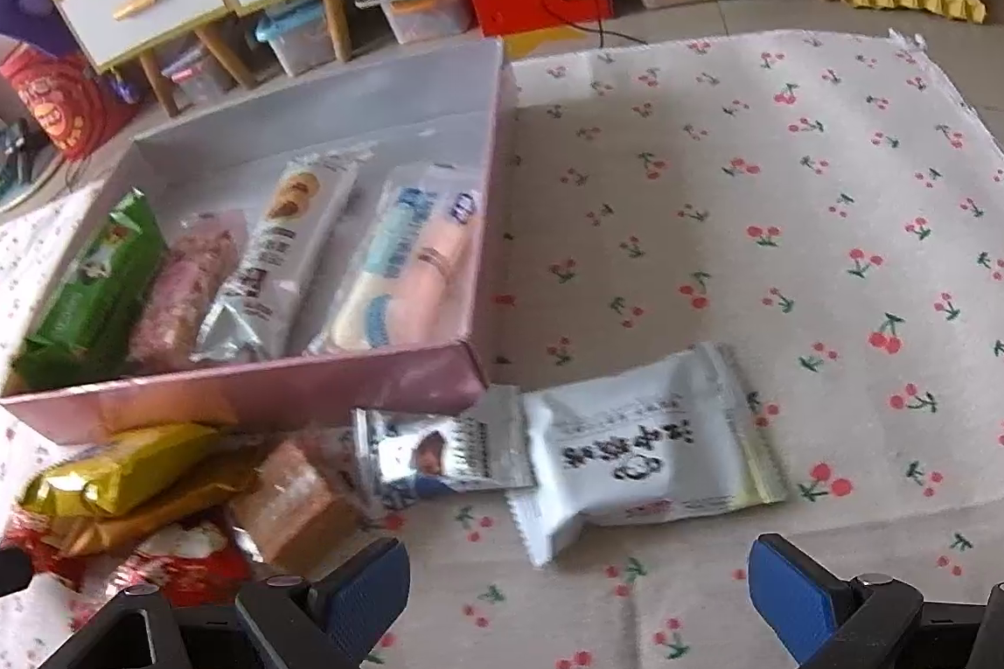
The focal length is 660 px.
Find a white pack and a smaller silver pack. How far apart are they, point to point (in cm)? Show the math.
White pack: at (649, 451), depth ~ 20.2 cm
Smaller silver pack: at (446, 456), depth ~ 20.7 cm
Difference in the image plane ~ 6.4 cm
Depth difference = 20.7 - 20.2 = 0.5 cm
Total distance = sqrt(difference in the image plane**2 + depth difference**2) = sqrt(6.4**2 + 0.5**2) = 6.4 cm
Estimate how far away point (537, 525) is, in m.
0.199
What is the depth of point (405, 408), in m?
0.229
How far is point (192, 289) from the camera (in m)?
0.255
